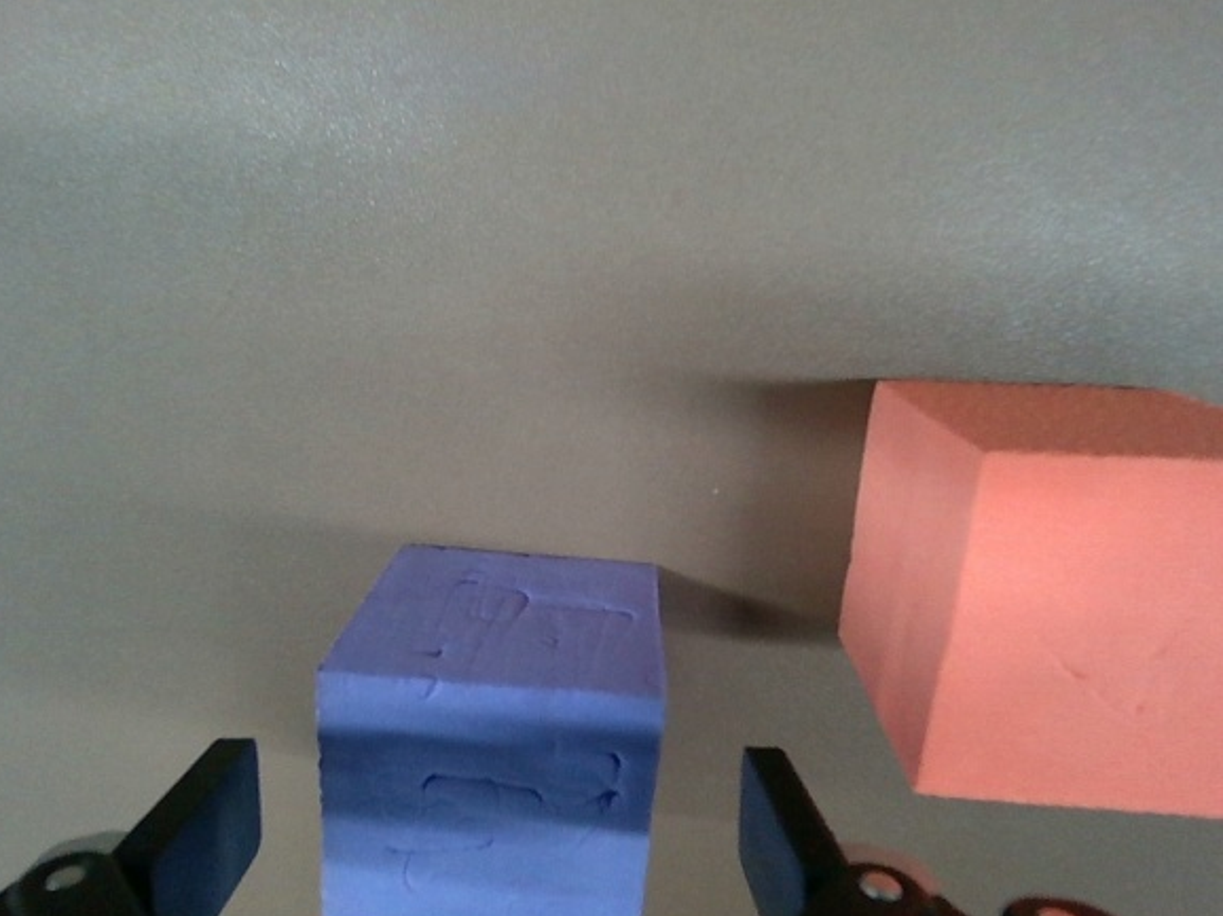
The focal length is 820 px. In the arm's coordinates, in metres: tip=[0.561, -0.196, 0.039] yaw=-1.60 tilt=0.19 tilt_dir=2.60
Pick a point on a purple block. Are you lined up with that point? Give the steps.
Purple block: at (496, 749)
Spot straight below the gripper: (501, 786)
Error right in the image: about 0.002 m
Error up in the image: about 0.018 m
Image right, in the arm's axes = (cos(yaw), sin(yaw)) = (cos(-1.60), sin(-1.60)) = (-0.029, -1.000)
Image up, in the arm's axes = (-sin(yaw), cos(yaw)) = (1.000, -0.029)
Move = error right * image right + error up * image up = 0.002 * (-0.029, -1.000) + 0.018 * (1.000, -0.029) = (0.018, -0.003) m
Goal = tip + move = (0.561, -0.196) + (0.018, -0.003) = (0.579, -0.199) m
Distance to move = sqrt(0.018^2 + (-0.003)^2) = 0.018 m
Lined up (within 0.02 m)? 0.018 < 0.02, so yes
